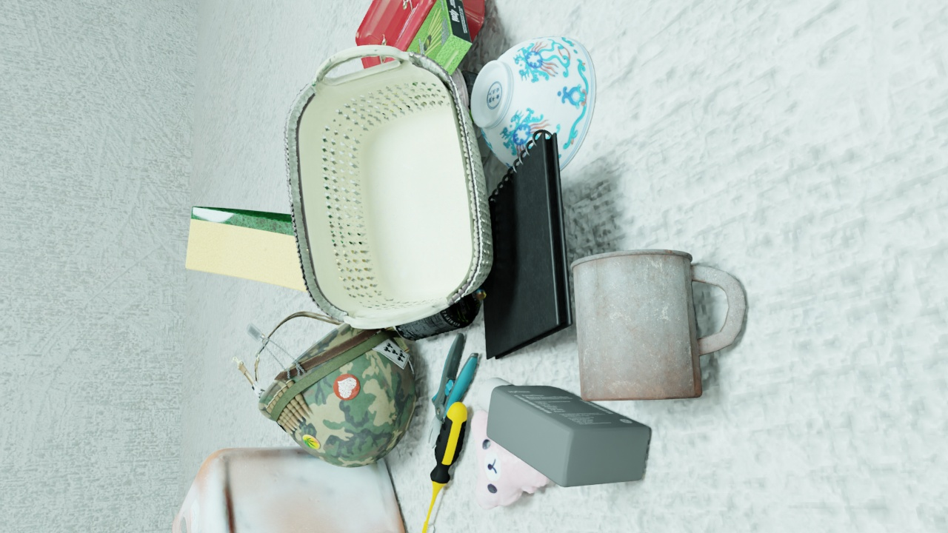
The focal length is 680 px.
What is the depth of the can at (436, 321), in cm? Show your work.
Edges: (398, 333), (485, 294)
Real span parallel to the image plane ~ 11.3 cm
Apparent span = sqrt((485 - 398)**2 + (333 - 294)**2) = 95 px
Depth = focal length * real span / apparent span = 680 * 11.3 / 95 = 80.9 cm
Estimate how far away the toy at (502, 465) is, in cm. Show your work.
Edges: (475, 411), (545, 487)
Real span parallel to the image plane ~ 10.0 cm
Apparent span = sqrt((545 - 475)**2 + (487 - 411)**2) = 103 px
Depth = focal length * real span / apparent span = 680 * 10.0 / 103 = 66.0 cm
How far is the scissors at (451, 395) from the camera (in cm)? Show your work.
Edges: (466, 338), (430, 439)
Real span parallel to the image plane ~ 12.6 cm
Apparent span = sqrt((466 - 430)**2 + (439 - 338)**2) = 107 px
Depth = focal length * real span / apparent span = 680 * 12.6 / 107 = 80.1 cm
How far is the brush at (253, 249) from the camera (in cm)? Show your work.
Edges: (187, 240), (299, 257)
Real span parallel to the image plane ~ 14.3 cm
Apparent span = sqrt((299 - 187)**2 + (257 - 240)**2) = 113 px
Depth = focal length * real span / apparent span = 680 * 14.3 / 113 = 86.1 cm
